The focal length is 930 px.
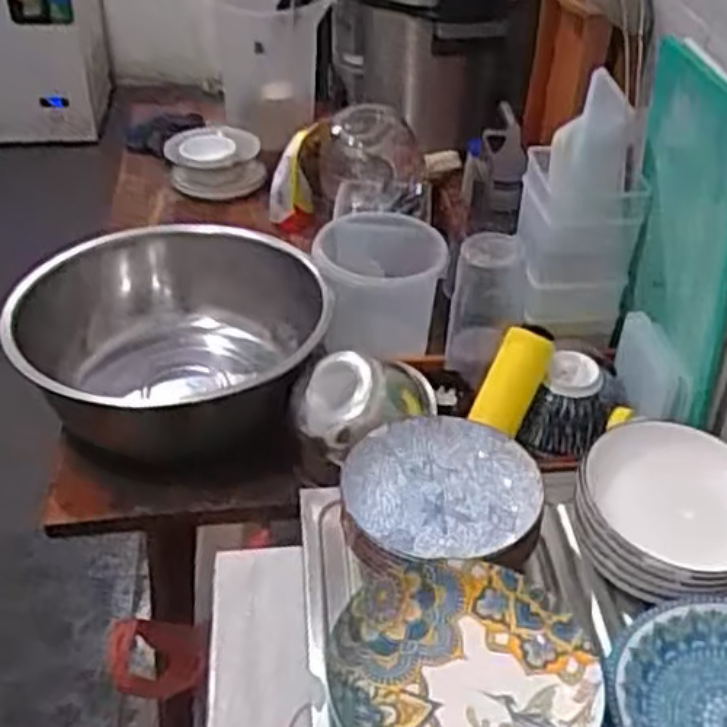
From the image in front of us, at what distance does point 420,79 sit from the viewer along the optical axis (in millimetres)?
1585

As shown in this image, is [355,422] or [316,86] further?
[316,86]

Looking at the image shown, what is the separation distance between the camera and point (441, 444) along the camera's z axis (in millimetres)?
985

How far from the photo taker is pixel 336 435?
1043 millimetres

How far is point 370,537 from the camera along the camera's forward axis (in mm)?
872

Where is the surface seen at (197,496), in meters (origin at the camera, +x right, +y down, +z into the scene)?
(-0.189, 0.152, 1.070)

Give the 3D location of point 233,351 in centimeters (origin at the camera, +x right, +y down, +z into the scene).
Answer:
(-17.7, -1.6, 128.7)

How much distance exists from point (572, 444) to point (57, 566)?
1232 millimetres

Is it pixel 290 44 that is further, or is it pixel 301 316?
pixel 290 44

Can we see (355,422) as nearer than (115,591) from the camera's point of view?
Yes

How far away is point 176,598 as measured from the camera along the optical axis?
126.0 centimetres

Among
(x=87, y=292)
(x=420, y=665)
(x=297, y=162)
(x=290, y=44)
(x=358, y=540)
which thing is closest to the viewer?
(x=420, y=665)

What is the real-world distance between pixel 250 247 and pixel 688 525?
2.185ft

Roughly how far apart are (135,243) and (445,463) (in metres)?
0.503

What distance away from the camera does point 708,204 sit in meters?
1.012

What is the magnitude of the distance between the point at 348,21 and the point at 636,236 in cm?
70.7

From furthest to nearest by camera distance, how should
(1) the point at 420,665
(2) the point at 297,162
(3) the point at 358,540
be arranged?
(2) the point at 297,162 → (3) the point at 358,540 → (1) the point at 420,665

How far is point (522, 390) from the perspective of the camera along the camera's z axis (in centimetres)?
111.6

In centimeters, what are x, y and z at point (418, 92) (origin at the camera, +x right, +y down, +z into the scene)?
(9.4, -46.4, 160.9)

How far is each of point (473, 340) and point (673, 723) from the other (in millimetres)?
522

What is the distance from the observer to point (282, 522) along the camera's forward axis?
3.524ft

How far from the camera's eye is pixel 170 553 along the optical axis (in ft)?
4.006

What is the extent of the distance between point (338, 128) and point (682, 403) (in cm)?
68.9
